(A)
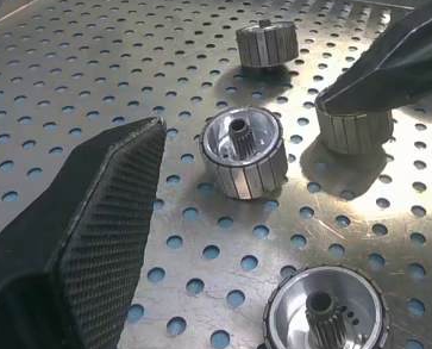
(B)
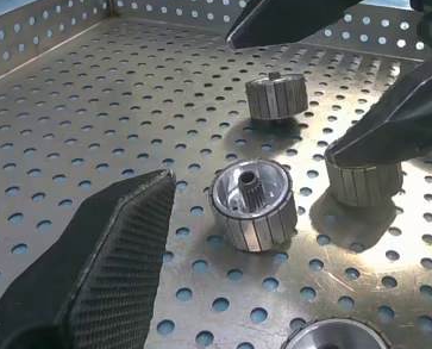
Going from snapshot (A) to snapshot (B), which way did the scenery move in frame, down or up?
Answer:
Down.
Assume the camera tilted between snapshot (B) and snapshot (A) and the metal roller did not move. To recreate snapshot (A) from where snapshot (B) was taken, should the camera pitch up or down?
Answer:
Down.
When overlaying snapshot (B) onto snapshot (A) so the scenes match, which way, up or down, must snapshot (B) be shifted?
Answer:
Up.
